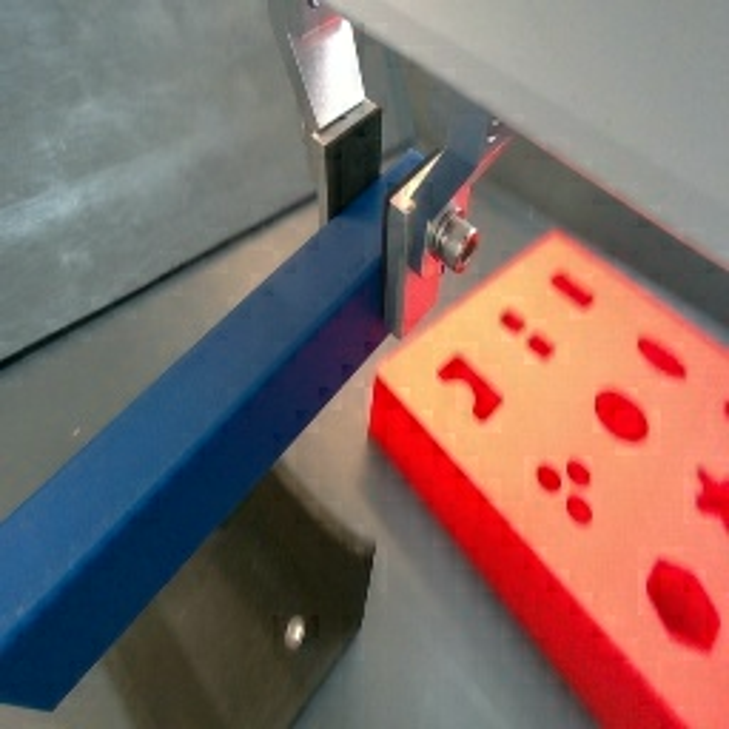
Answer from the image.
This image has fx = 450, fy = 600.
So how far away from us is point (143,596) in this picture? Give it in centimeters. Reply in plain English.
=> Estimated at 11.7 cm.
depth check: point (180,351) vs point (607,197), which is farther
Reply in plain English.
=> My answer is point (607,197).
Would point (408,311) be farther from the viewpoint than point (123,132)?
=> No.
